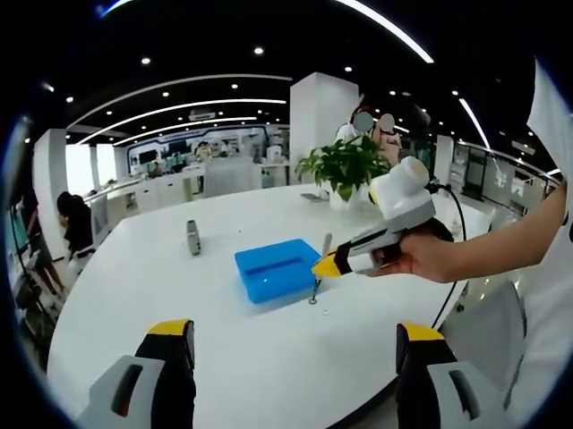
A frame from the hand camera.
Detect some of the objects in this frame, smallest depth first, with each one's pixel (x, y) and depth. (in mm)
1. blue plastic tray: [274, 271]; 429 mm
2. green potted plant: [346, 167]; 649 mm
3. white chair: [223, 176]; 1682 mm
4. white pillar: [320, 104]; 2784 mm
5. white pillar: [445, 145]; 4359 mm

